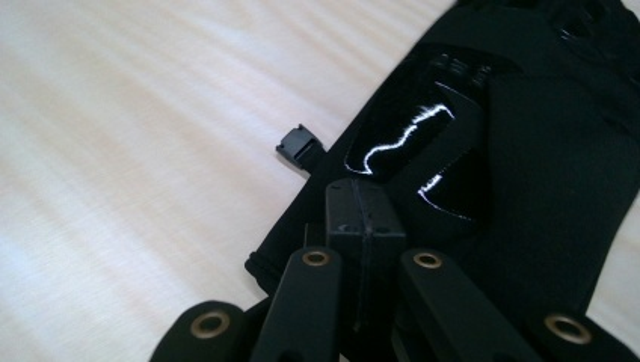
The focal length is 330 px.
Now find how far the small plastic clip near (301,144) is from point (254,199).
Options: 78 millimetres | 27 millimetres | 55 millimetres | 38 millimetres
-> 27 millimetres
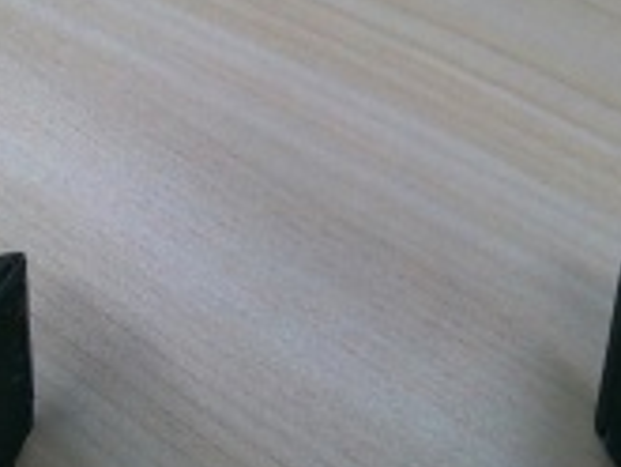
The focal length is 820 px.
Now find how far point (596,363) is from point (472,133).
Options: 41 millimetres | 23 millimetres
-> 41 millimetres
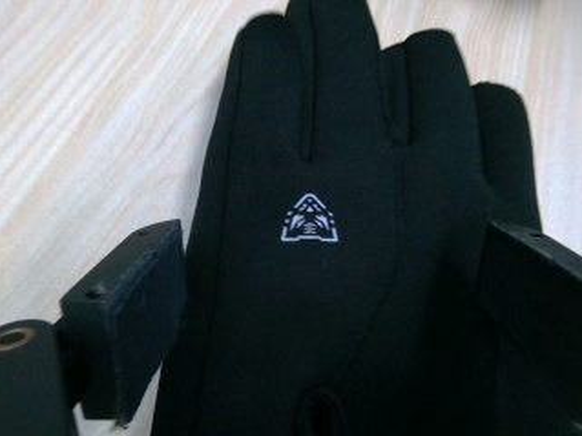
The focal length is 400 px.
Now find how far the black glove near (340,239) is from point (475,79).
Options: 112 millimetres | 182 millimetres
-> 112 millimetres
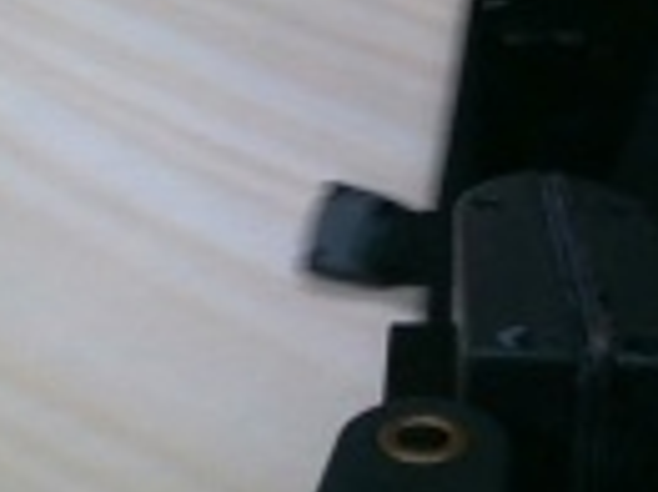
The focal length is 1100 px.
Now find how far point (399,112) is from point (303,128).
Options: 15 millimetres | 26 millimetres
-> 15 millimetres
